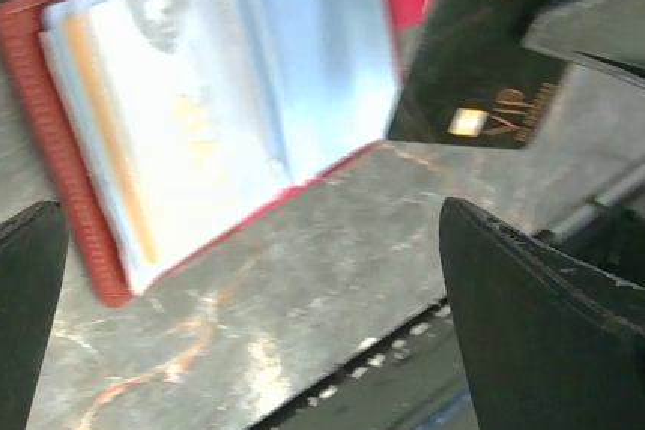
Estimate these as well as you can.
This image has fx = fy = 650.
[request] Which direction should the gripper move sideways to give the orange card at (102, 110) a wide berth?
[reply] Right.
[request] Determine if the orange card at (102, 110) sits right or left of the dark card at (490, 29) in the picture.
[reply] Left.
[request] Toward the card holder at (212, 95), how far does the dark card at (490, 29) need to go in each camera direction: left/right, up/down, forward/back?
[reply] Left 8.6 cm; down 1.8 cm; forward 2.8 cm.
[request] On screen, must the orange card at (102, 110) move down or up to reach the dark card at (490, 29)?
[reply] Up.
